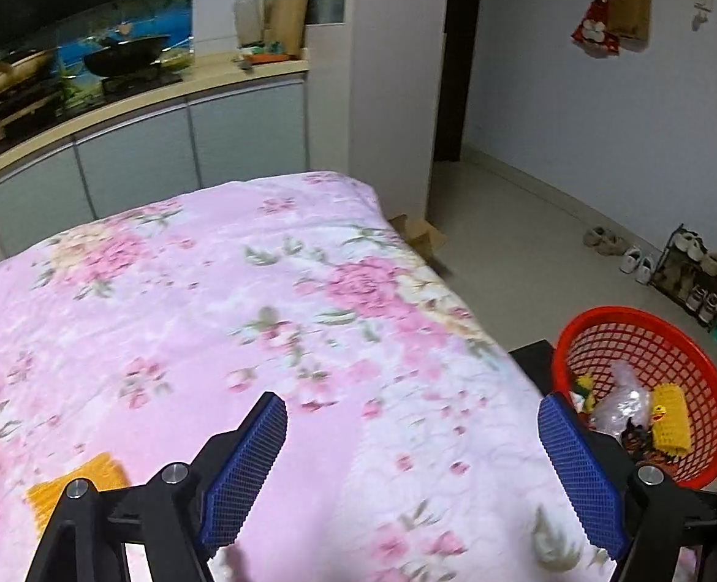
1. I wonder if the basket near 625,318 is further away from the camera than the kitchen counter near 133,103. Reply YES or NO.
NO
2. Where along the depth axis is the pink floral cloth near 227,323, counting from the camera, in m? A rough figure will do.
0.30 m
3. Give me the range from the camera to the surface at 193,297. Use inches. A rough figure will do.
13 in
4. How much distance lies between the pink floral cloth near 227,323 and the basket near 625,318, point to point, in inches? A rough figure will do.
15 in
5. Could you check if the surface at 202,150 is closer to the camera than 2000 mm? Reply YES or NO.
YES
